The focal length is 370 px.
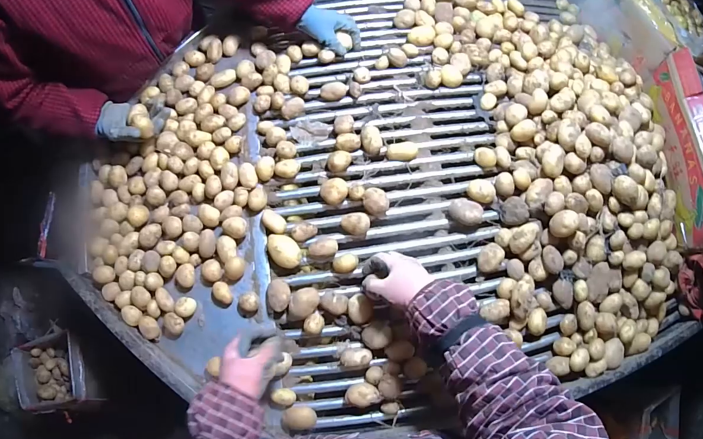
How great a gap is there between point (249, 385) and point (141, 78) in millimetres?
658

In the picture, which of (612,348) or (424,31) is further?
(424,31)

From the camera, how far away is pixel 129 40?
0.530m

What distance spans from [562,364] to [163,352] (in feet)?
2.278

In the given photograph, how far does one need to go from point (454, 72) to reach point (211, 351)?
0.715 meters

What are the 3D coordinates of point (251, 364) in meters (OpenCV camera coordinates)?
(-0.122, 0.183, 0.419)

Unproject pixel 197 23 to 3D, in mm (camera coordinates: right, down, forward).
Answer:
(-370, -484, 747)

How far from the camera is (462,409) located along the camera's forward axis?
14.63 inches

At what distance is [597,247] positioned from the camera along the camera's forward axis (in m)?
0.543

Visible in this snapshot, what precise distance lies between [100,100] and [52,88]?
0.363ft

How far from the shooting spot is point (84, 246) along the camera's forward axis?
595 millimetres

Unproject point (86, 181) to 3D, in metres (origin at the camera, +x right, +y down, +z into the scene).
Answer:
(-0.565, -0.080, 0.630)

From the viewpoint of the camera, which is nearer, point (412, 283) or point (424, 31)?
point (412, 283)

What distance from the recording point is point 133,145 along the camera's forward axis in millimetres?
655

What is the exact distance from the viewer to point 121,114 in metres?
0.599

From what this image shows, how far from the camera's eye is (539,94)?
23.99 inches

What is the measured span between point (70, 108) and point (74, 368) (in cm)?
62.3

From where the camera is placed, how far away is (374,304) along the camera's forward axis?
578 millimetres

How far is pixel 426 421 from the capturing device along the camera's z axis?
53.4 cm

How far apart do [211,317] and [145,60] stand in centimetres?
53.1
